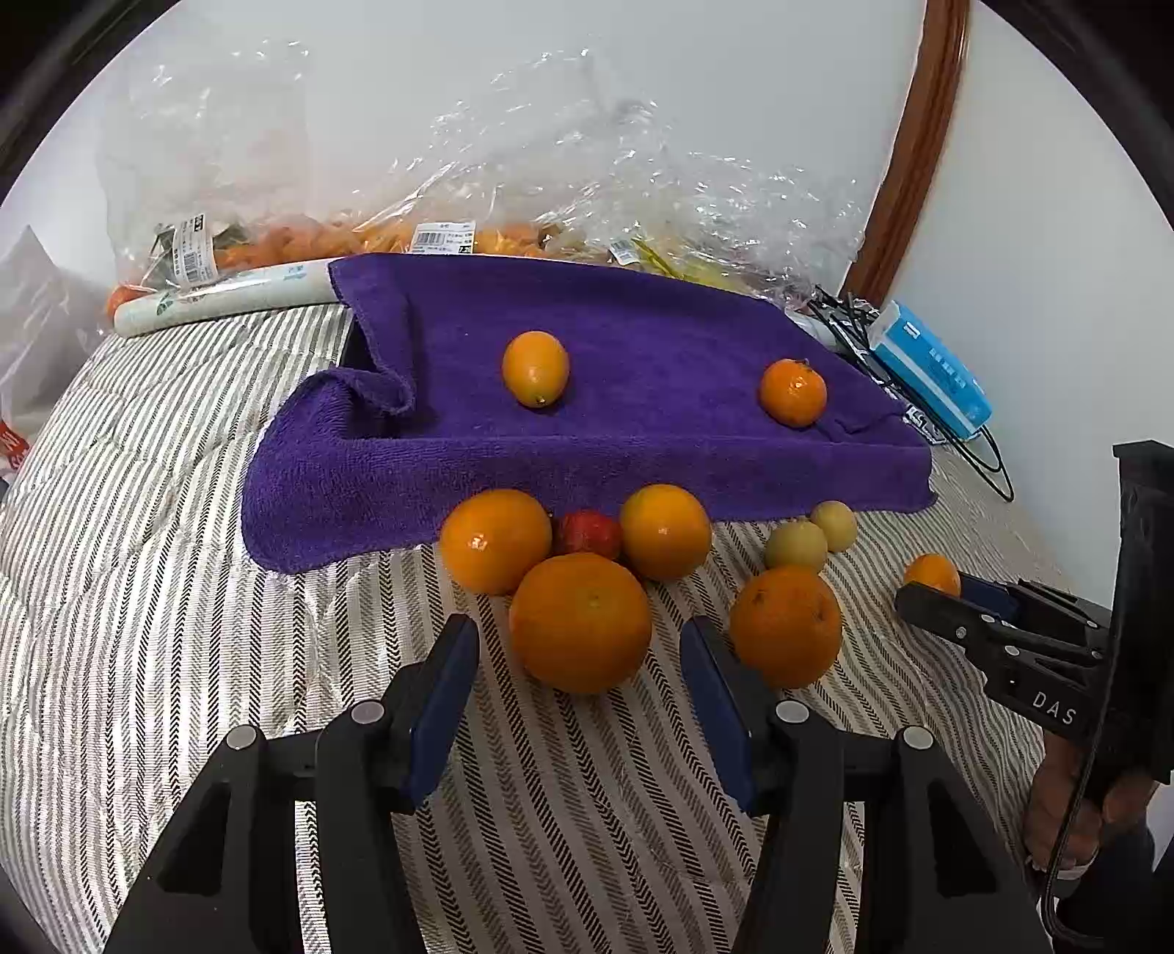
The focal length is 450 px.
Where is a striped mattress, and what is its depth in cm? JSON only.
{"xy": [577, 823], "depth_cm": 10.0}
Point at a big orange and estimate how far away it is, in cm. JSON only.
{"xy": [784, 617], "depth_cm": 12.8}
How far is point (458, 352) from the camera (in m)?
0.235
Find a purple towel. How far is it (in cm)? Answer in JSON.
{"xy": [365, 461], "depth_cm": 12.6}
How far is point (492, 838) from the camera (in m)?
0.093
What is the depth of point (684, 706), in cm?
13.1
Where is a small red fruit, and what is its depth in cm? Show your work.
Pixel: (585, 531)
Opposite edges: (558, 529), (621, 537)
Size in the image = sqrt((621 - 558)^2 + (537 - 529)^2) = 64 px
Actual size ≈ 2.1 cm
Depth = focal length * actual size / size in the image = 450 * 2.1 / 64 = 14.8 cm
